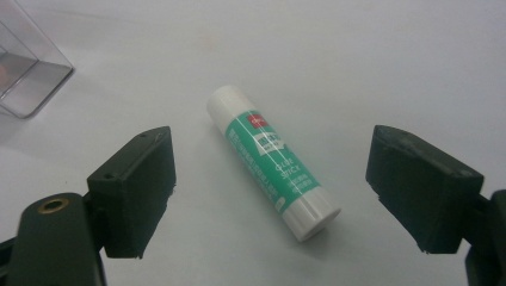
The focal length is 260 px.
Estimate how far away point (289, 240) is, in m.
0.133
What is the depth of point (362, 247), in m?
0.128
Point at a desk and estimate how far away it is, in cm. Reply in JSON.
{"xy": [370, 66], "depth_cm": 19.1}
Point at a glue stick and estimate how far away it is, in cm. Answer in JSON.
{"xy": [271, 161], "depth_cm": 12.9}
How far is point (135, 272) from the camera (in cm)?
13.1
